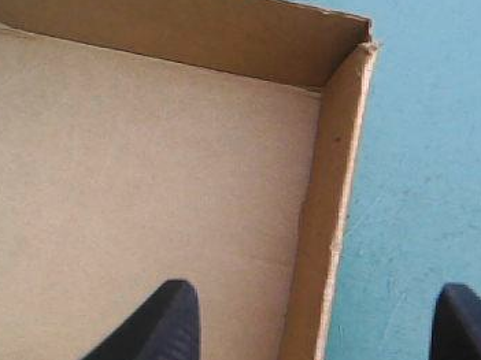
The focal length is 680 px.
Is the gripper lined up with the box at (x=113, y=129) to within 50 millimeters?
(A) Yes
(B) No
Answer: (B)
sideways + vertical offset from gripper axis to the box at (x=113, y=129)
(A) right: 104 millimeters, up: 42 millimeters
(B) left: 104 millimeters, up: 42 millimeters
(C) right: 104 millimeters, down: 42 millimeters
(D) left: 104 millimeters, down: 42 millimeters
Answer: (D)
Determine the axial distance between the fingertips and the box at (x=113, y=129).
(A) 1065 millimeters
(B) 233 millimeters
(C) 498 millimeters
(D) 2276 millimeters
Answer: (B)
